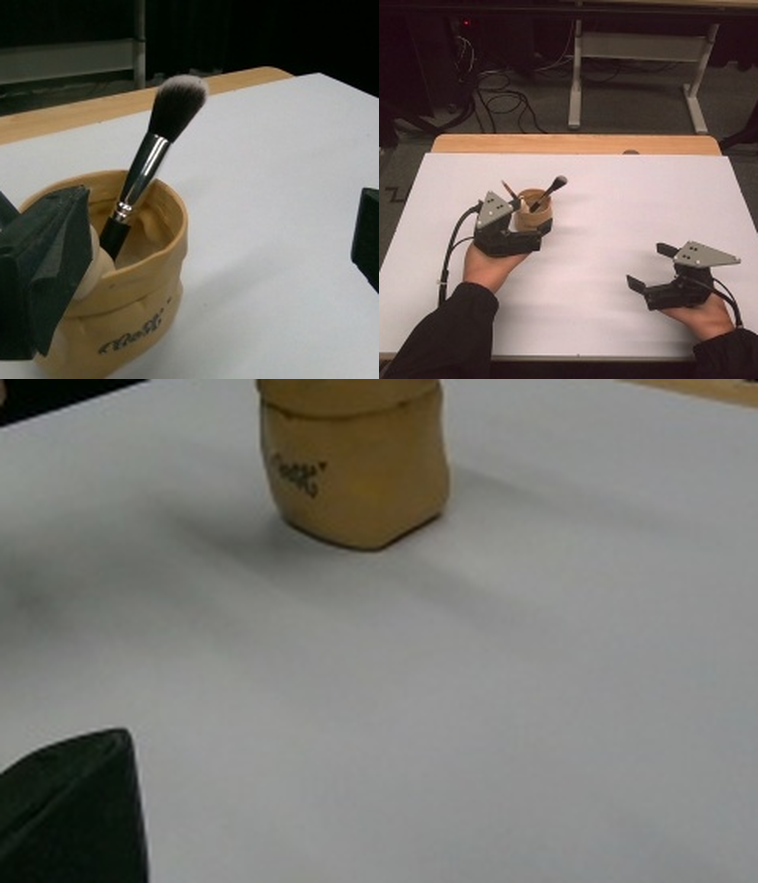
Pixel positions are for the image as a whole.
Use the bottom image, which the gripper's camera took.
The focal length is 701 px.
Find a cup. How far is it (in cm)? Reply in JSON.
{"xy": [354, 441], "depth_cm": 27.0}
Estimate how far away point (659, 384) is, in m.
0.467
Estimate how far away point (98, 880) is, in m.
0.077
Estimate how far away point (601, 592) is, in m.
0.264
